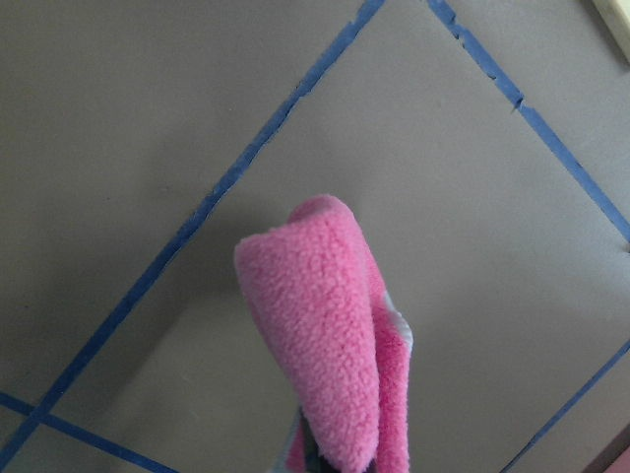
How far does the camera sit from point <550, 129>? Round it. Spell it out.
thirty-four centimetres
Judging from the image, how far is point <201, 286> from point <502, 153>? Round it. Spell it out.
twenty-four centimetres
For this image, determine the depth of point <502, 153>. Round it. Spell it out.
thirty-four centimetres
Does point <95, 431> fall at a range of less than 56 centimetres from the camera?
yes
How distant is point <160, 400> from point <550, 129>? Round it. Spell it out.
thirty-six centimetres
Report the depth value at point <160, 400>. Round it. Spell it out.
thirty-five centimetres
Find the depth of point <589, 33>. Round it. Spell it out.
thirty-two centimetres
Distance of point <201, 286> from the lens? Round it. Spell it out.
thirty-two centimetres
